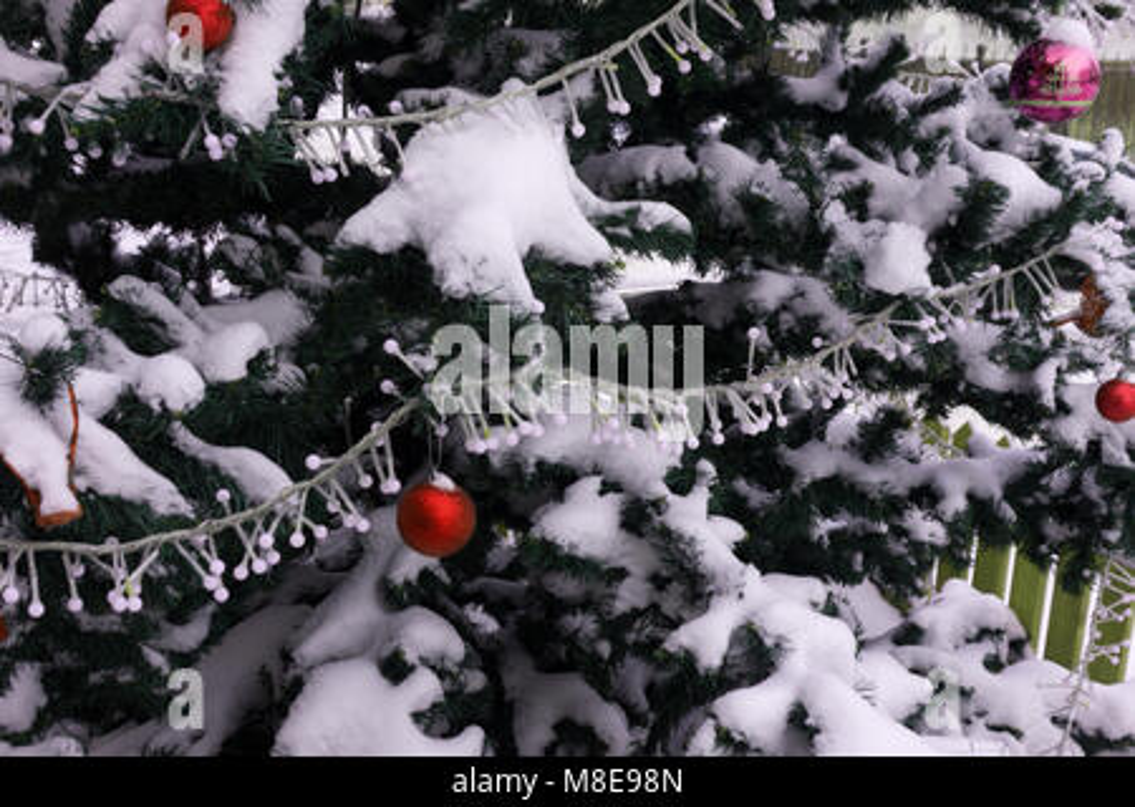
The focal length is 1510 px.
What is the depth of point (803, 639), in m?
1.350
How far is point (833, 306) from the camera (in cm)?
152.6
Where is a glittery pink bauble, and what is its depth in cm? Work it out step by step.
Position in the image: (1055, 81)
Edges: (1010, 89), (1098, 74)
Size in pixels = √((1098 − 1010)² + (89 − 74)²) = 89 px
True size ≈ 8.3 cm
Distance from the camera = focal length × true size / size in pixels = 1510 × 8.3 / 89 = 140.8 cm
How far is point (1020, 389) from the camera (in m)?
1.578
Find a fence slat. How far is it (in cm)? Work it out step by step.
Position in the image: (1068, 624)
Edges: (1060, 568), (1063, 664)
Size in pixels = √((1063 − 1060)² + (664 − 568)²) = 96 px
True size ≈ 16.7 cm
Distance from the camera = focal length × true size / size in pixels = 1510 × 16.7 / 96 = 262.7 cm
